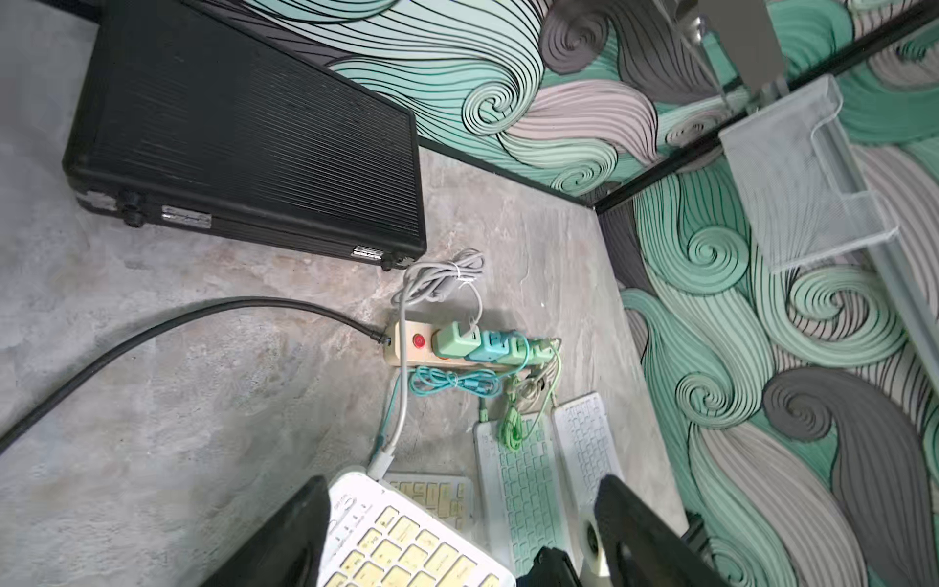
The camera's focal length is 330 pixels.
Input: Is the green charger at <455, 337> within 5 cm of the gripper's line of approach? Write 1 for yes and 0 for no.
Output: 0
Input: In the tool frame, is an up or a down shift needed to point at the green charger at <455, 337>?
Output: down
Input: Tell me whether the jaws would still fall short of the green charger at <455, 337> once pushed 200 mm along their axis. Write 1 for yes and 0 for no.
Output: 1
